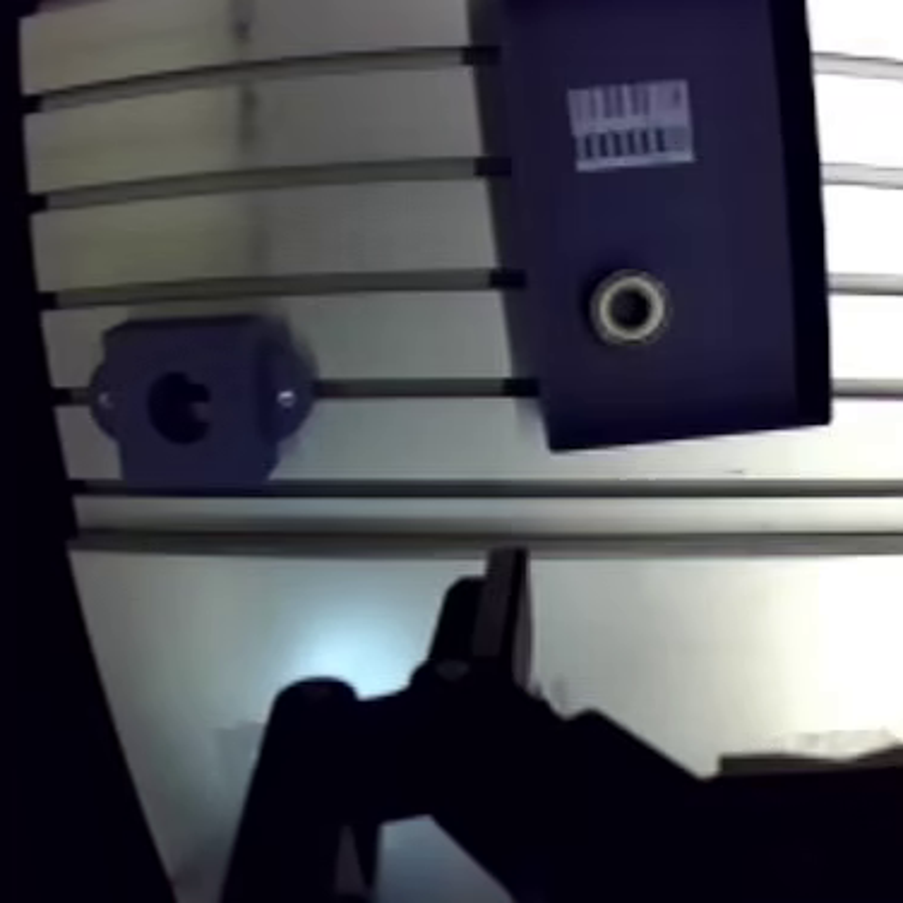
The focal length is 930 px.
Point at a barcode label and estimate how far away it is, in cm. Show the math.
Location: (632, 123)
Endpoints: (569, 131), (693, 119)
Apparent size = √((693 − 569)² + (131 − 119)²) = 125 px
True size ≈ 5.3 cm
Distance = focal length × true size / apparent size = 930 × 5.3 / 125 = 39.4 cm
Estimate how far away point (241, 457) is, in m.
0.40
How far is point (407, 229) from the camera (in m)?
0.39
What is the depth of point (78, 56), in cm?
35.8
